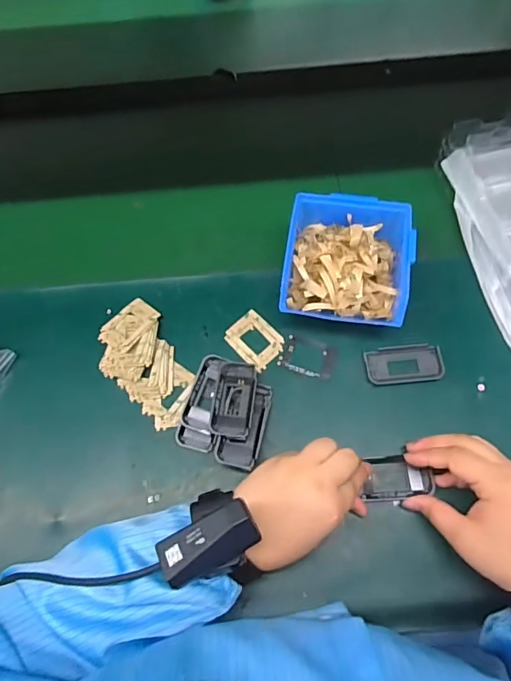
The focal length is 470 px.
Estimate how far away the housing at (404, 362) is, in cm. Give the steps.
Edges: (365, 368), (442, 360)
True size ≈ 8.0 cm
Size in pixels = √((442 - 365)² + (368 - 360)²) = 77 px
Distance from the camera = focal length × true size / size in pixels = 470 × 8.0 / 77 = 48.8 cm
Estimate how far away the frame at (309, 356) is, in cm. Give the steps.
Edges: (284, 349), (334, 366)
True size ≈ 5.6 cm
Size in pixels = √((334 - 284)² + (366 - 349)²) = 53 px
Distance from the camera = focal length × true size / size in pixels = 470 × 5.6 / 53 = 49.7 cm
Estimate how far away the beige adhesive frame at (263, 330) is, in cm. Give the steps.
Edges: (236, 321), (274, 359)
True size ≈ 5.8 cm
Size in pixels = √((274 - 236)² + (359 - 321)²) = 54 px
Distance from the camera = focal length × true size / size in pixels = 470 × 5.8 / 54 = 50.5 cm
